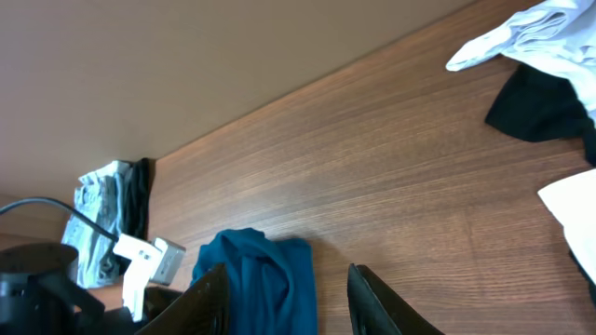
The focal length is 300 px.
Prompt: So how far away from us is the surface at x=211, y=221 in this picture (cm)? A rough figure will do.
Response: Its depth is about 58 centimetres.

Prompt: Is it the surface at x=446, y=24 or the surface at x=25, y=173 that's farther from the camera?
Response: The surface at x=25, y=173 is the more distant one.

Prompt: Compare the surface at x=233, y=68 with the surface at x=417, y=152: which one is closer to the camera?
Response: Going with the surface at x=417, y=152.

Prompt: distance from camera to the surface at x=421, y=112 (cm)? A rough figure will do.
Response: Approximately 42 centimetres.

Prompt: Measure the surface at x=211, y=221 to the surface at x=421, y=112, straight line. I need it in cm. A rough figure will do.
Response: roughly 41 centimetres

